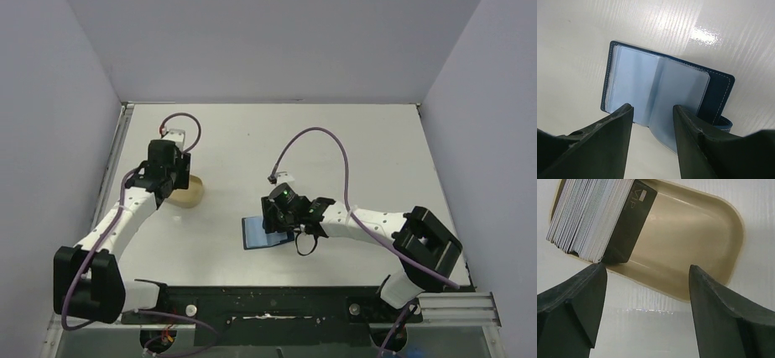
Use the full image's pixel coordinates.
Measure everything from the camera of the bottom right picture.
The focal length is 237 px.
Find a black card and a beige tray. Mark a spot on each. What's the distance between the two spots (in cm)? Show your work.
Black card: pixel (632, 221), depth ≈ 22.8 cm
Beige tray: pixel (693, 233), depth ≈ 25.0 cm
Offset in the image plane ≈ 6.3 cm
Depth offset = 25.0 − 22.8 = 2.2 cm
Distance = √(offset in the image plane² + depth offset²) = √(6.3² + 2.2²) = 6.7 cm
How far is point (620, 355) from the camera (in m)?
0.289
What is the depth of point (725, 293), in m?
0.095
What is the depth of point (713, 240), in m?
0.247
